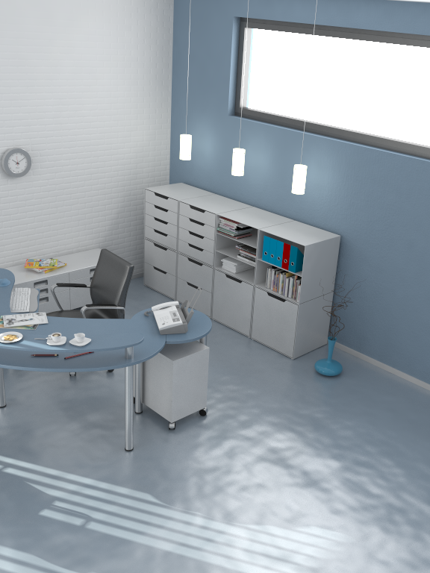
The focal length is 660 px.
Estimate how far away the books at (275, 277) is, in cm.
634.9
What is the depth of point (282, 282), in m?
6.238
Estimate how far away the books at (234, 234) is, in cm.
660.2
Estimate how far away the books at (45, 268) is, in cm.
662.8
